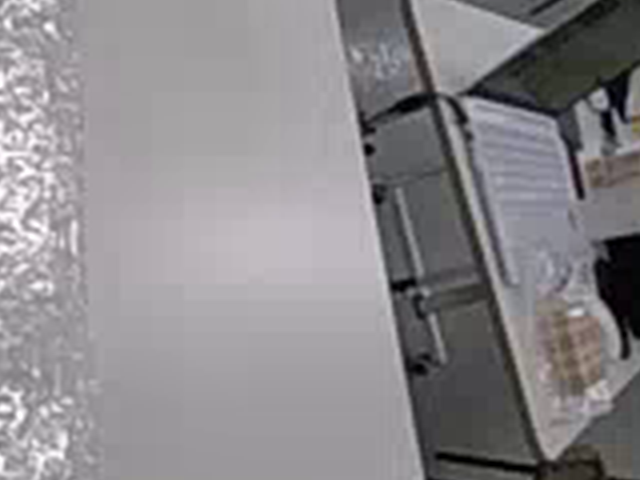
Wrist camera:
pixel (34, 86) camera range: 13 in
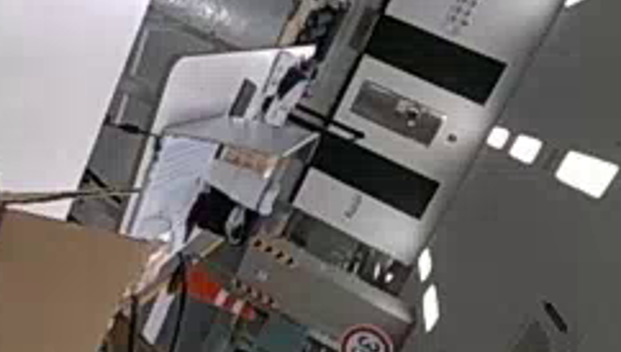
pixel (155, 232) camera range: 47 in
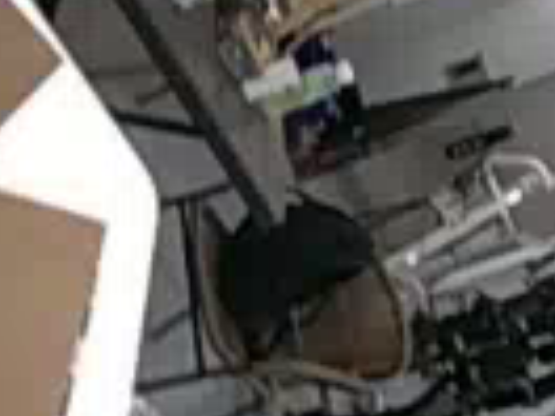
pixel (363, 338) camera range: 89 in
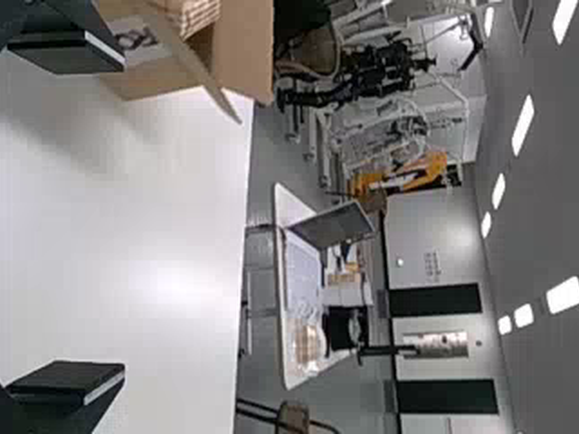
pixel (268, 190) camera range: 124 in
